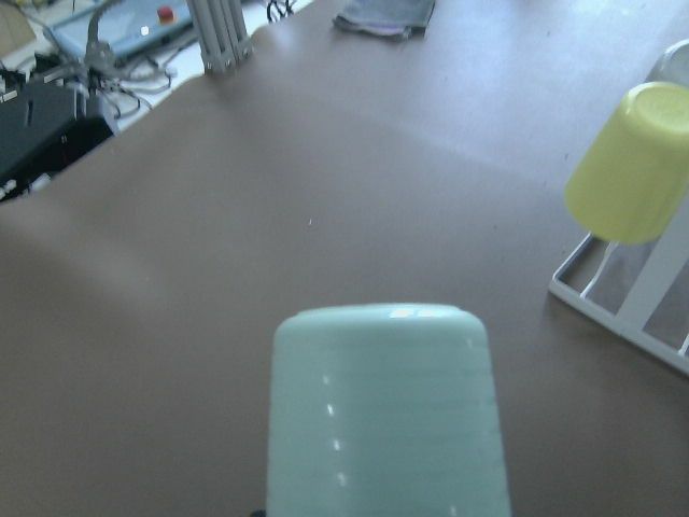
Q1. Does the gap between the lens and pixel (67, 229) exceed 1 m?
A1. Nope

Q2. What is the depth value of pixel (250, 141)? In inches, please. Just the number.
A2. 23.2

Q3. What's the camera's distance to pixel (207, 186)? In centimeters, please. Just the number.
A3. 54.6

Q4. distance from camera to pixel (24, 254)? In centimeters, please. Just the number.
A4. 50.2

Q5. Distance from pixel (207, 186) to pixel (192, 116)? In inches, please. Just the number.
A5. 5.3

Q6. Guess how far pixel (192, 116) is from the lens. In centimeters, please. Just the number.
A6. 62.8

